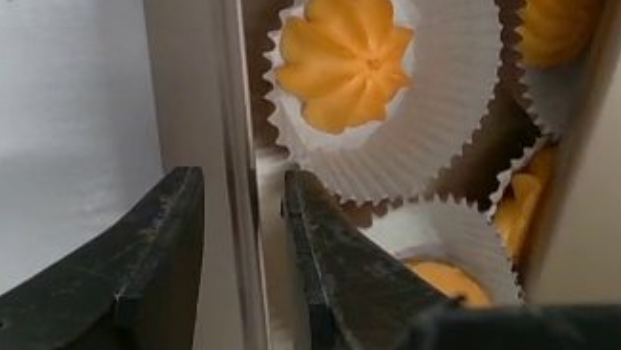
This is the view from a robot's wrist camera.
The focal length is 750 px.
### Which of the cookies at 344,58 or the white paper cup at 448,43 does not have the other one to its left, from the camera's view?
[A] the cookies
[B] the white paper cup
A

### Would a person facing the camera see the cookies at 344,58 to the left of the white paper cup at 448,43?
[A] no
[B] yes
A

